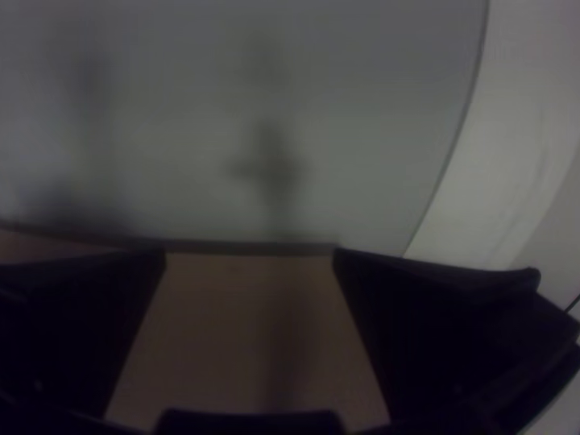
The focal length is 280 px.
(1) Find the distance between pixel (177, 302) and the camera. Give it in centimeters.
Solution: 57.7 centimeters.
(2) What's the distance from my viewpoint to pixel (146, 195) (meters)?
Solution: 0.689 meters.
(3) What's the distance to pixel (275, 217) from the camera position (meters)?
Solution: 0.789 meters.
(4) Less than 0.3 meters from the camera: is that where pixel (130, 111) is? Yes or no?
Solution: No.
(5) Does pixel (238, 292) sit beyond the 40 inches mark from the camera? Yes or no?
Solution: No.
